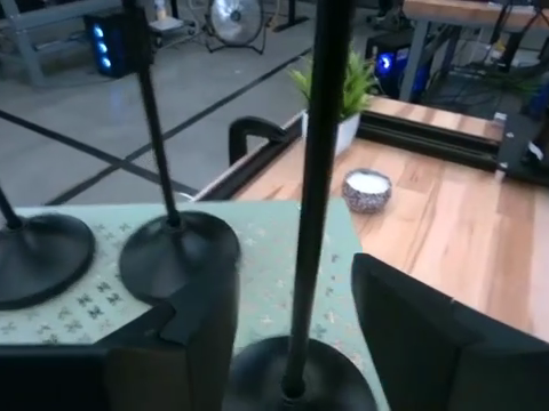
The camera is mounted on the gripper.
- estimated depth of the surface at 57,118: 2493 mm
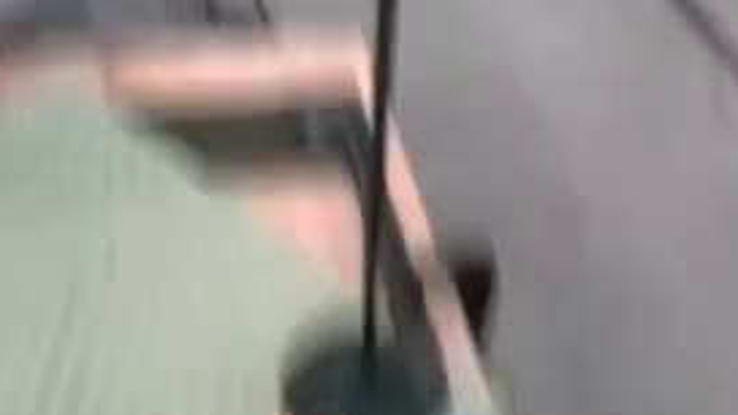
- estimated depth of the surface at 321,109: 733 mm
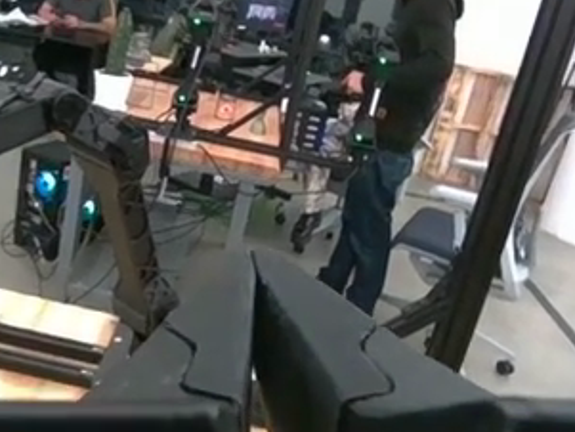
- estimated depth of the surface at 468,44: 4451 mm
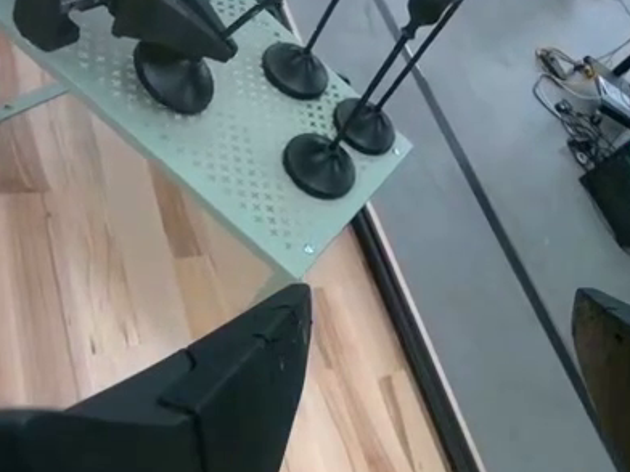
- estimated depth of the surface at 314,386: 544 mm
